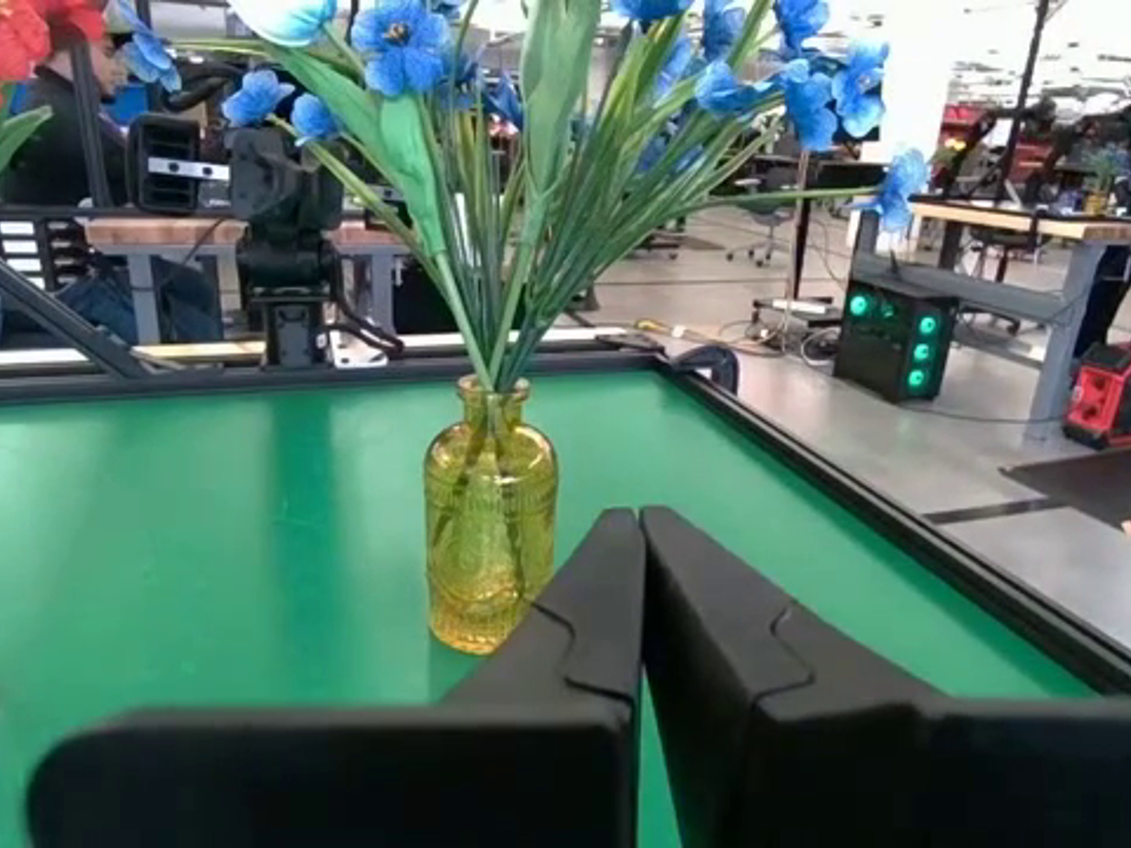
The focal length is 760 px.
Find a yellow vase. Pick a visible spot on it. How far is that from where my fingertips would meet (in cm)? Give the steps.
Where the fingertips would meet: pixel (622, 550), depth ≈ 10.9 cm
Yellow vase: pixel (488, 467), depth ≈ 34.1 cm
Forward = object depth - fingertip depth = 34.1 - 10.9 = 23.2 cm
Right of the fingertips ≈ -3.7 cm
Down from the fingertips ≈ 0.3 cm
Straight-line distance = √(forward² + right² + down²) = √(23.2² + (-3.7)² + 0.3²) = 23.5 cm
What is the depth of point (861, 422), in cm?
313.9
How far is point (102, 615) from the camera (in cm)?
36.8
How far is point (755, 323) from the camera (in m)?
4.444
